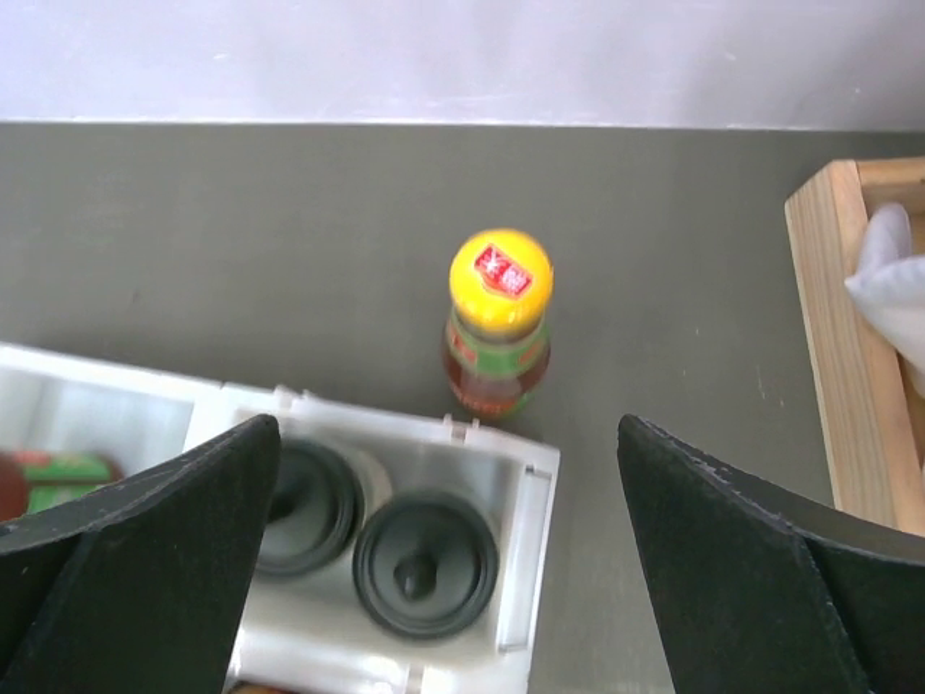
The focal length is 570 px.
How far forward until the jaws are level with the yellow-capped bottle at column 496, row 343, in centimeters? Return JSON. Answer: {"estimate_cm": 5.0}
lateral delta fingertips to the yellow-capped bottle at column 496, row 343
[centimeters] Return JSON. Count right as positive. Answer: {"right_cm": 1.6}
